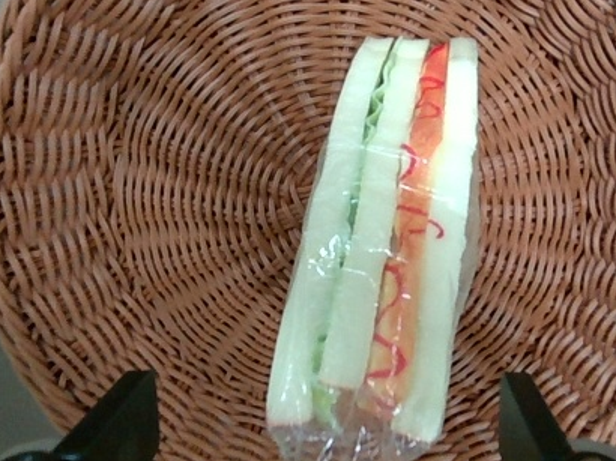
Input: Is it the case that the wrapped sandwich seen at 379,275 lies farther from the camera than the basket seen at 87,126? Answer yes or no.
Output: no
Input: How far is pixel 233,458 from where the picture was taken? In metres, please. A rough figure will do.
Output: 0.27 metres
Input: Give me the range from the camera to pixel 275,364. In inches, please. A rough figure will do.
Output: 6 inches
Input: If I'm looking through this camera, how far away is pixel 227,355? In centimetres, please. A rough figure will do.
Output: 28 centimetres
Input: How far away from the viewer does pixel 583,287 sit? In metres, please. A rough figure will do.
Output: 0.24 metres
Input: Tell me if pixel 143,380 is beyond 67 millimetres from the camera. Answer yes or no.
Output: yes
